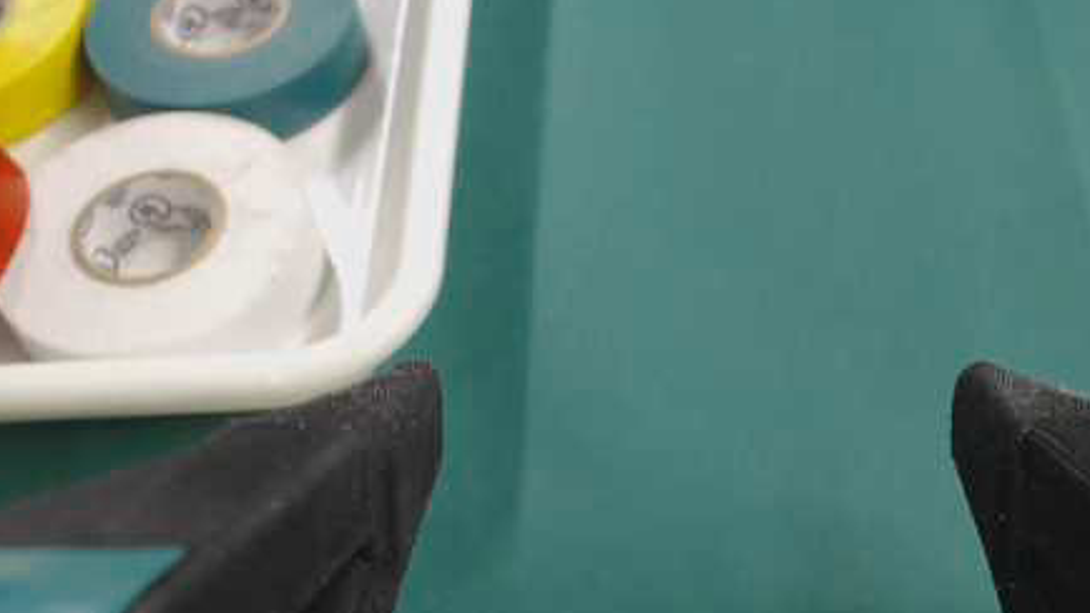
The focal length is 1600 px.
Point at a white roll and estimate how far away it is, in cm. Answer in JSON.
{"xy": [174, 242], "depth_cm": 39.9}
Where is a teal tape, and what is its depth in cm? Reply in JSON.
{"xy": [234, 21], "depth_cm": 43.7}
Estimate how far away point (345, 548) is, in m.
0.134
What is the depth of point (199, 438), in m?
0.362
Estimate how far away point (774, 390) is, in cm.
36.3
